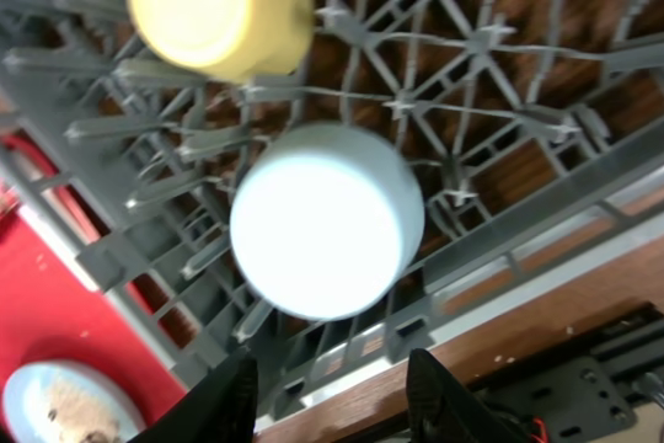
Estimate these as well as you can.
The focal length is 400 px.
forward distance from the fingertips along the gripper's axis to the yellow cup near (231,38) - 0.119 meters
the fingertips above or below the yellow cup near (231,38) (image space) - Below
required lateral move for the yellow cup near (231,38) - Left
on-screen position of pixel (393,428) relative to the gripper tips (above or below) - Below
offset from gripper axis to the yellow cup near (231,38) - Left by 0.044 meters / up by 0.071 meters
